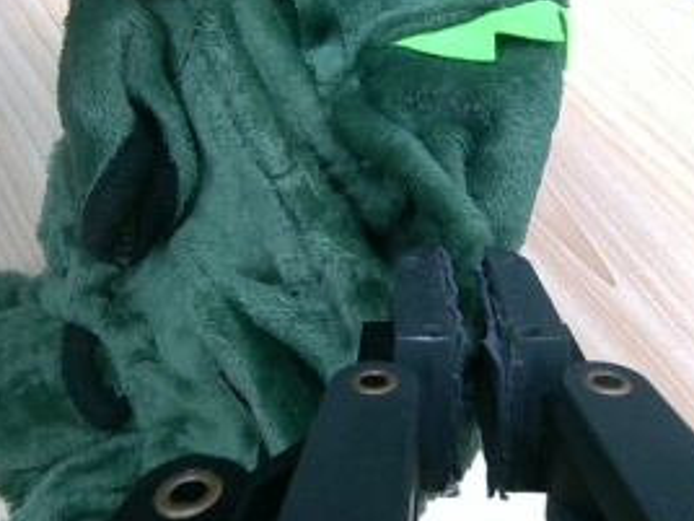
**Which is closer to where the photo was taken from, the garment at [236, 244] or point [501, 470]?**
point [501, 470]

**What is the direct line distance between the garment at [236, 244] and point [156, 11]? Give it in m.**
0.063 metres

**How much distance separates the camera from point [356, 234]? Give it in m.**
0.116 metres

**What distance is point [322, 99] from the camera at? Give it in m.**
0.132 metres

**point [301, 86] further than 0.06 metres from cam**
yes

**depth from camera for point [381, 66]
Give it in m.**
0.117 metres

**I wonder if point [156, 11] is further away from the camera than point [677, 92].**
no

